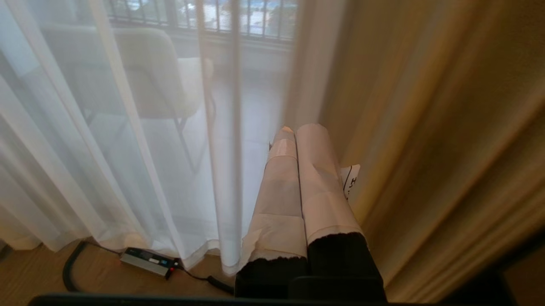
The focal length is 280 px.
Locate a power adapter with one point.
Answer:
(147, 261)

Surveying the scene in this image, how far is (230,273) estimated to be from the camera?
3.467 feet

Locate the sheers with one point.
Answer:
(64,148)

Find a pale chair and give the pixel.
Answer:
(144, 72)

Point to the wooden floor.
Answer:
[34,276]

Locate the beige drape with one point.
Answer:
(446,128)
